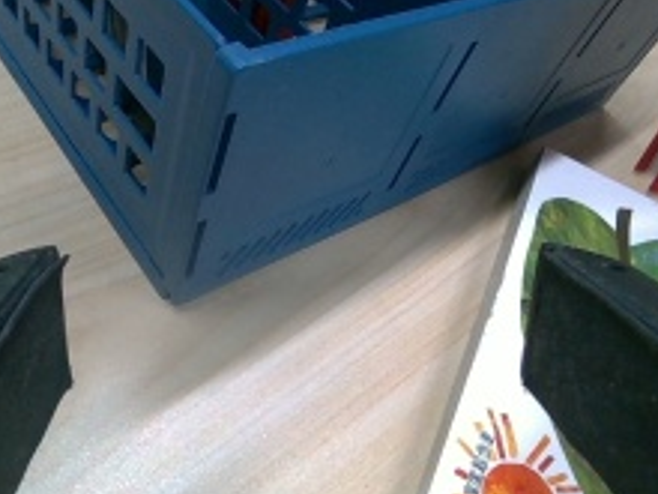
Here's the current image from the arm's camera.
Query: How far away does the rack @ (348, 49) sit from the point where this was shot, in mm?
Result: about 146 millimetres
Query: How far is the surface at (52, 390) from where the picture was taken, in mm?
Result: about 84 millimetres
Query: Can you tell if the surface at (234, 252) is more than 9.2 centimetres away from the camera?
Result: yes
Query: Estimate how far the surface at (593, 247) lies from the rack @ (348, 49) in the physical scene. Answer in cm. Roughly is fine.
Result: about 14 centimetres
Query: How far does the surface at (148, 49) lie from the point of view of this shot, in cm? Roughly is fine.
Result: about 15 centimetres
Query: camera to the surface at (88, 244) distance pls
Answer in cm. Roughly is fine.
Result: about 20 centimetres
